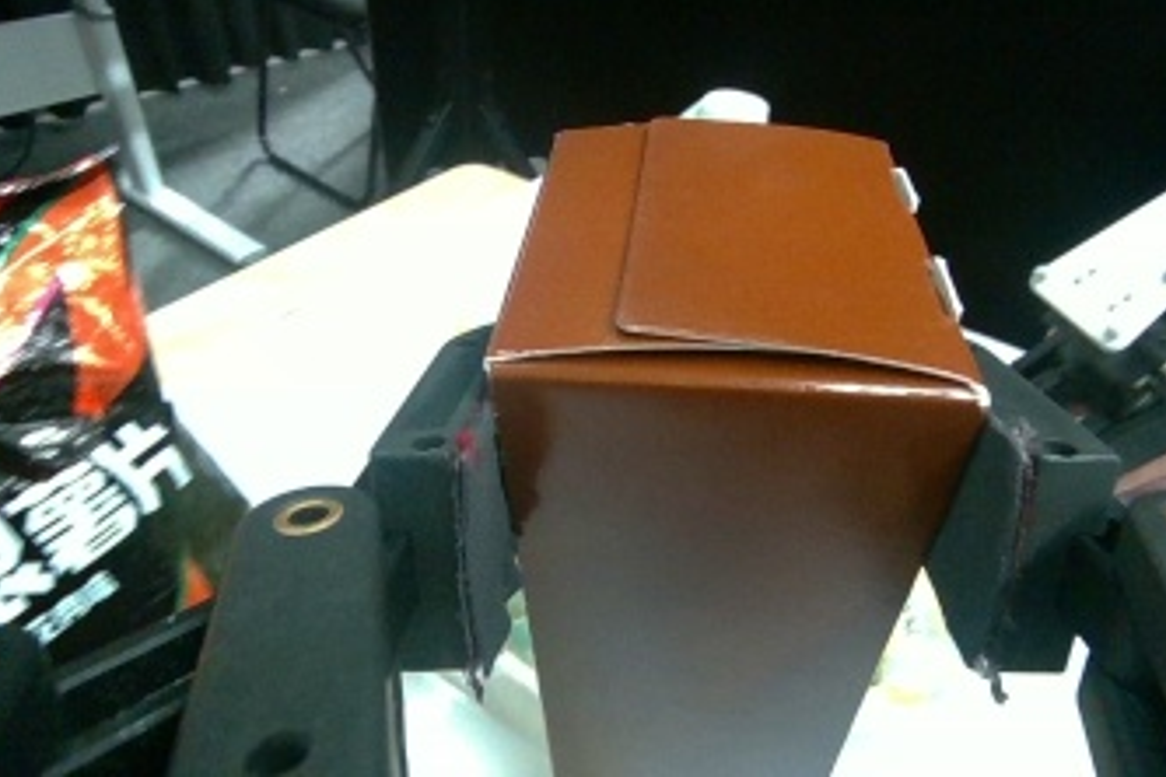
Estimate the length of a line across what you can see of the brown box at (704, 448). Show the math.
Real size ≈ 5.1 cm
Endpoints: (502, 448), (968, 448)
Apparent size = 968 - 502 = 466 px
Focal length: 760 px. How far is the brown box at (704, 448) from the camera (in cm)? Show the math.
Depth = focal length * real size / apparent size = 760 * 5.1 / 466 = 8.3 cm
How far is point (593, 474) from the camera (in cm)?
8.7
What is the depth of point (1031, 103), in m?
1.08
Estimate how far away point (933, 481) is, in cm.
8.5
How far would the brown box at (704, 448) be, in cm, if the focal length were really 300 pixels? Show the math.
Depth = focal length * real size / apparent size = 300 * 5.1 / 466 = 3.3 cm
